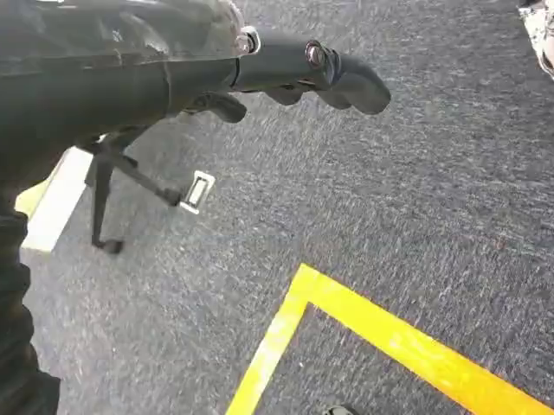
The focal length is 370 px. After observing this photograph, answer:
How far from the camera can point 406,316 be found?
444mm

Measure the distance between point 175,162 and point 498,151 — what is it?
0.691 m

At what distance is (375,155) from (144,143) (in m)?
0.706

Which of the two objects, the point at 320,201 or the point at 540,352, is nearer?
the point at 540,352

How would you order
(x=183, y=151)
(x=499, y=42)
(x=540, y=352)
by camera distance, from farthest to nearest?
(x=183, y=151), (x=499, y=42), (x=540, y=352)

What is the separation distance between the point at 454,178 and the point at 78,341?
0.936 m

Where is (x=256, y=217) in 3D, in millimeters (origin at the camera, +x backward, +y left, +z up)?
(-669, 35, -18)

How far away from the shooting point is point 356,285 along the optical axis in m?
0.500

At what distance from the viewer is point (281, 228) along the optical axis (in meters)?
0.620

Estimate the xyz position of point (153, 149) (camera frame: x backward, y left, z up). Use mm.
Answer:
(-987, 320, 152)

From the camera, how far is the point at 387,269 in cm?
47.8

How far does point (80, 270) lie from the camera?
1.044m

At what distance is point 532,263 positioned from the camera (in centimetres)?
37.5

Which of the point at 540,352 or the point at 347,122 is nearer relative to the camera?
the point at 540,352

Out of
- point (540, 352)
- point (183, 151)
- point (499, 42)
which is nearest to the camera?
point (540, 352)

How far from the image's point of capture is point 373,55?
613mm

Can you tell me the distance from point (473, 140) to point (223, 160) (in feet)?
1.590

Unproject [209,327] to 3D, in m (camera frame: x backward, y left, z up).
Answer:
(-0.658, 0.117, -0.211)

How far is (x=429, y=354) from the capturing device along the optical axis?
41.2 centimetres

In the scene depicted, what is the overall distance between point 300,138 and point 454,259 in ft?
1.120

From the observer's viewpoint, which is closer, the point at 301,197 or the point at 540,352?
the point at 540,352

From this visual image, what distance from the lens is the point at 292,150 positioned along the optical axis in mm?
666

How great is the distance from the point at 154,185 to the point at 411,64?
59.4 cm
